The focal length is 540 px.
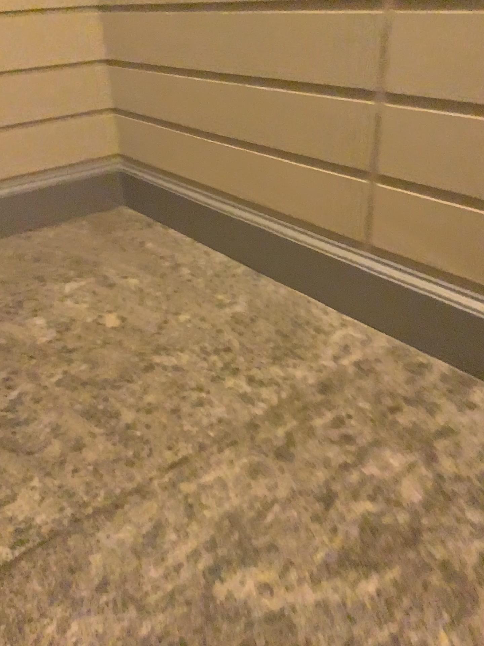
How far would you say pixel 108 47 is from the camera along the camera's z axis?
3.39 metres

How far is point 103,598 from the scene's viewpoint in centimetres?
135

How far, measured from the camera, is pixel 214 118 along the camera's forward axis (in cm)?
281

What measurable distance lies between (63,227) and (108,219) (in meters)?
0.30

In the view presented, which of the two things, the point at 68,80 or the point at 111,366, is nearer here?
the point at 111,366

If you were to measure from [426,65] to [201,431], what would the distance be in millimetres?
1449

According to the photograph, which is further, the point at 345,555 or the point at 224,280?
the point at 224,280

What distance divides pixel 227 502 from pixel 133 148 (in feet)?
8.69

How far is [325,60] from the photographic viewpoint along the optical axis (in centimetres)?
212

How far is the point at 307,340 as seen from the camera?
2301 mm

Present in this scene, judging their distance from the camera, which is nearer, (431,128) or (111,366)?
(431,128)

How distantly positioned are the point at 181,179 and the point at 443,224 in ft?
5.74

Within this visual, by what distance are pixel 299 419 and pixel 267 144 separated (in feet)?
4.49

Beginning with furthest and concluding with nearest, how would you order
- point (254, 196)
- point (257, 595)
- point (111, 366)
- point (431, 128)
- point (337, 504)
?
point (254, 196)
point (111, 366)
point (431, 128)
point (337, 504)
point (257, 595)

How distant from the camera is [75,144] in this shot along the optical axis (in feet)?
11.9

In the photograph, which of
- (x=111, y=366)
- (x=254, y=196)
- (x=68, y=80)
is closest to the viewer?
(x=111, y=366)

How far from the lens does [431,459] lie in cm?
170

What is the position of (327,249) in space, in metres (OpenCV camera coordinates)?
(0.39, -0.30, 2.45)

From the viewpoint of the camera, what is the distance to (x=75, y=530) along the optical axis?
152 cm

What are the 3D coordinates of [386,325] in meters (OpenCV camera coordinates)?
(0.62, 0.04, 2.30)

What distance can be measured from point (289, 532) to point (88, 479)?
2.12ft

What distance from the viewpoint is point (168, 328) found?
242cm

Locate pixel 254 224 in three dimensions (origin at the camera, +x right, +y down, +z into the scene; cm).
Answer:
(7, -47, 279)
